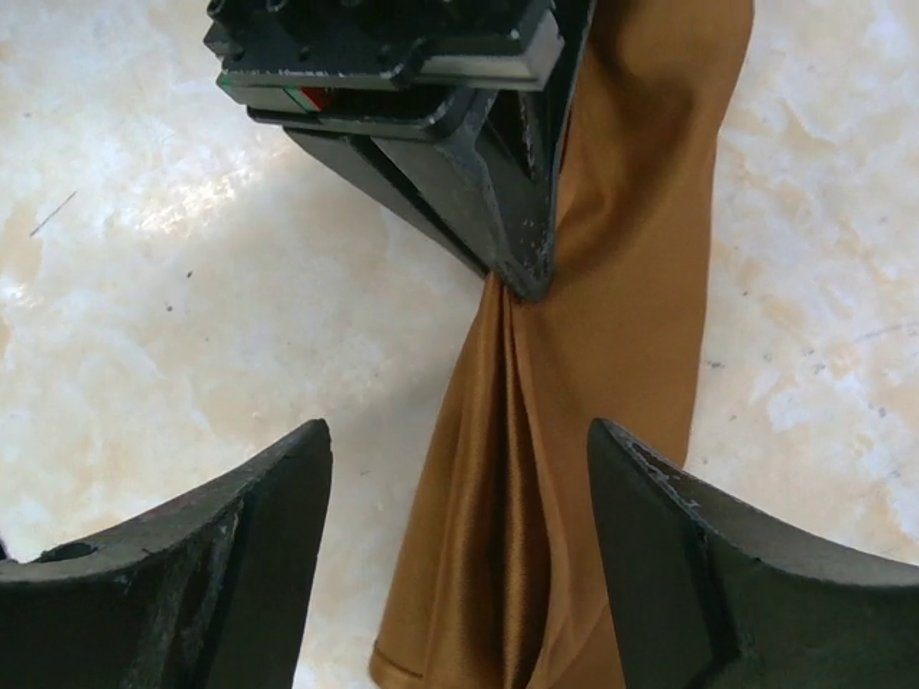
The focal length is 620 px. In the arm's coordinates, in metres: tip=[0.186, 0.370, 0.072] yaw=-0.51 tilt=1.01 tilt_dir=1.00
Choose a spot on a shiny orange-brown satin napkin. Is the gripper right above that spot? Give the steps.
Shiny orange-brown satin napkin: at (498, 616)
Going straight down, the gripper lands at: (449, 435)
Error right in the picture ≈ 0.015 m
Error up in the picture ≈ -0.053 m
Picture right, in the arm's axes = (cos(yaw), sin(yaw)) = (cos(-0.51), sin(-0.51)) = (0.873, -0.488)
Picture up, in the arm's axes = (-sin(yaw), cos(yaw)) = (0.488, 0.873)
Move = error right * picture right + error up * picture up = 0.015 * (0.873, -0.488) + (-0.053) * (0.488, 0.873) = (-0.013, -0.054) m
Target = tip + move = (0.186, 0.370) + (-0.013, -0.054) = (0.173, 0.316) m
Length of the move = sqrt((-0.013)^2 + (-0.054)^2) = 0.056 m
Lined up (within 0.02 m)? 0.056 >= 0.02, so no
